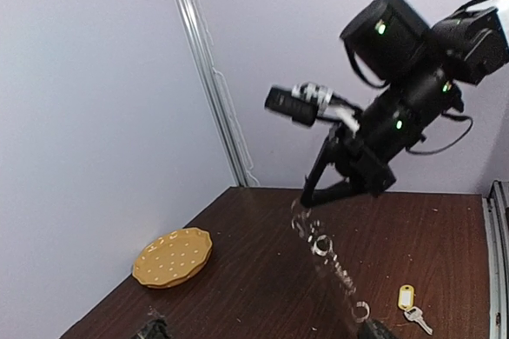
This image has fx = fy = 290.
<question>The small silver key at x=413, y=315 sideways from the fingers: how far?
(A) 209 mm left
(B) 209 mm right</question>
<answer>(B)</answer>
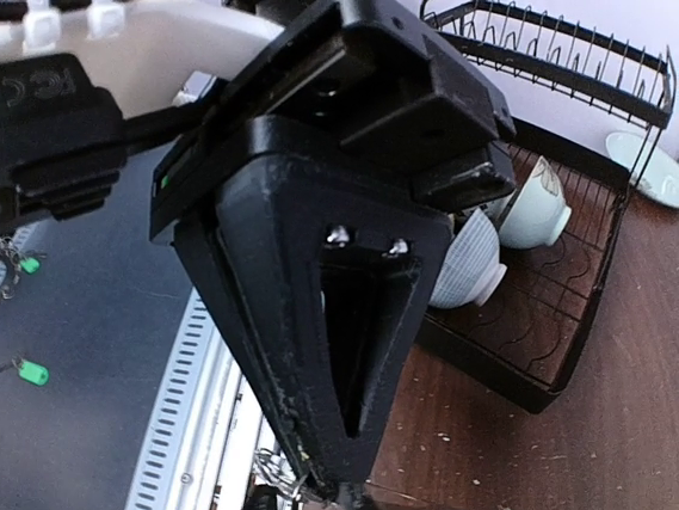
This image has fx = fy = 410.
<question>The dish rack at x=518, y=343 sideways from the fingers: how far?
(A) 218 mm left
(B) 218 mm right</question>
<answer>(B)</answer>
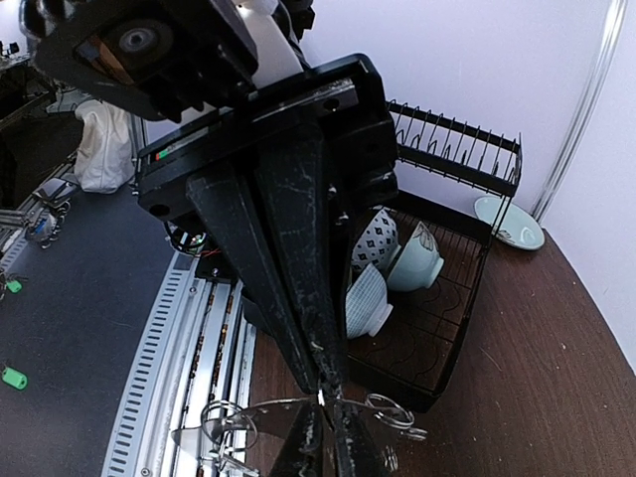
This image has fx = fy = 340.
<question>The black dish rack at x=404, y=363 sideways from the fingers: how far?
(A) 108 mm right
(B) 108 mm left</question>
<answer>(A)</answer>
